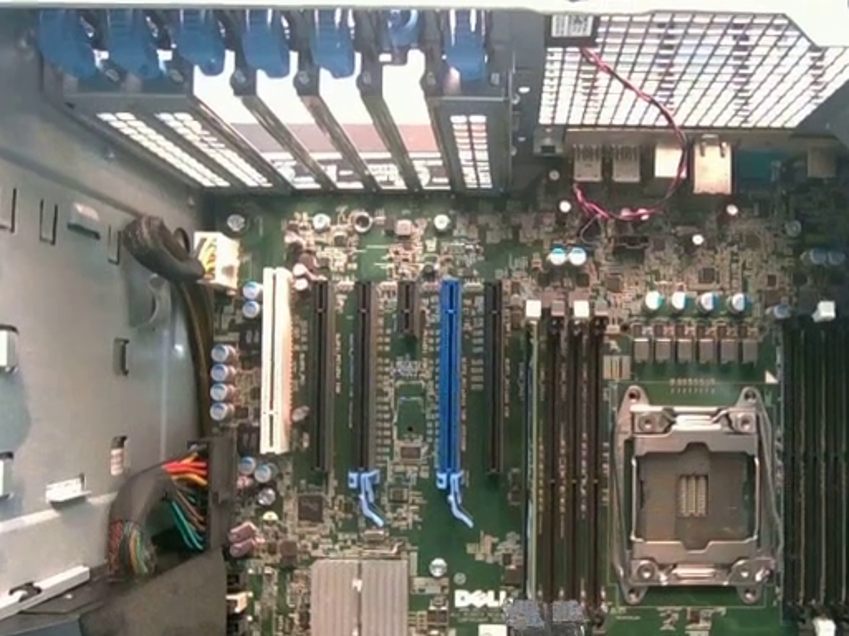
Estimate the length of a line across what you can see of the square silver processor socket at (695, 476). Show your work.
Real size ≈ 8.4 cm
Opposite edges: (695, 406), (695, 585)
Apparent size = 585 − 406 = 179 px
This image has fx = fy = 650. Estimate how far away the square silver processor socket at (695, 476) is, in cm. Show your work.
Depth = focal length × real size / apparent size = 650 × 8.4 / 179 = 30.5 cm
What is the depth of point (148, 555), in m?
0.244
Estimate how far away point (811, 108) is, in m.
0.262
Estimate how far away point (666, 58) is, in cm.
22.1
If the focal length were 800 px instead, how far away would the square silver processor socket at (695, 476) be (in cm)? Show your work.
Depth = focal length × real size / apparent size = 800 × 8.4 / 179 = 37.5 cm
